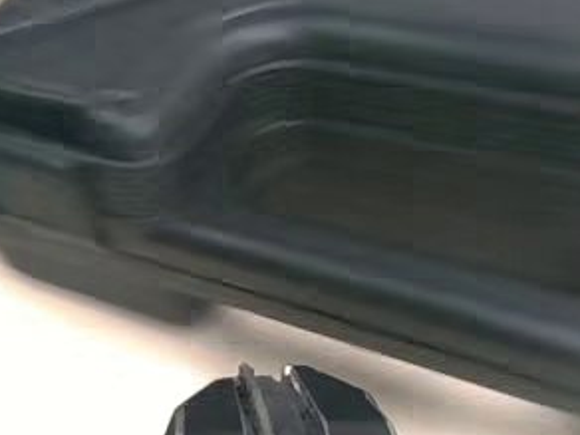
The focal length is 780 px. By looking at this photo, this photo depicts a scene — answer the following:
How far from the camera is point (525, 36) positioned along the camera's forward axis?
0.149 m

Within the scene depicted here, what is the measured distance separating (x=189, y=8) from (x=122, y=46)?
17 millimetres

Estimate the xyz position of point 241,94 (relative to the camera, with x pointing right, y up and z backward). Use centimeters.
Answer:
(-1.1, 2.5, -16.8)

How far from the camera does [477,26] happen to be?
0.153 meters

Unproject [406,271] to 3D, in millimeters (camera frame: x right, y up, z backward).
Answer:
(21, -10, -150)

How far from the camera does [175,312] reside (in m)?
0.186

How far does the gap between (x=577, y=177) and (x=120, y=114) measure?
0.088 metres

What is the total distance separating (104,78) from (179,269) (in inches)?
1.67

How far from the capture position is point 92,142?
159 millimetres

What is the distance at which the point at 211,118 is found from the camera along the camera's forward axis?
0.164 metres

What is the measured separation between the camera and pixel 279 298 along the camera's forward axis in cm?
16.1

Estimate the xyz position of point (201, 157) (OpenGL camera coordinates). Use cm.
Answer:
(-1.9, 1.2, -16.6)

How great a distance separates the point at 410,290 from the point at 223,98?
0.182ft

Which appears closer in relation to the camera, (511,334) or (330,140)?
(511,334)

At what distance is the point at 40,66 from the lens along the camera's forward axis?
0.167 meters

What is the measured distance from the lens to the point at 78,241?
0.179 m

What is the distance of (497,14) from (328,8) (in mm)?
33

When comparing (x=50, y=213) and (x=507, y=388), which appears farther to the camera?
(x=50, y=213)

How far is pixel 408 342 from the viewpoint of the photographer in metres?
0.151

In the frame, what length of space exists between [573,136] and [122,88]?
8.6 centimetres

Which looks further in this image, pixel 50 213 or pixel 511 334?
pixel 50 213
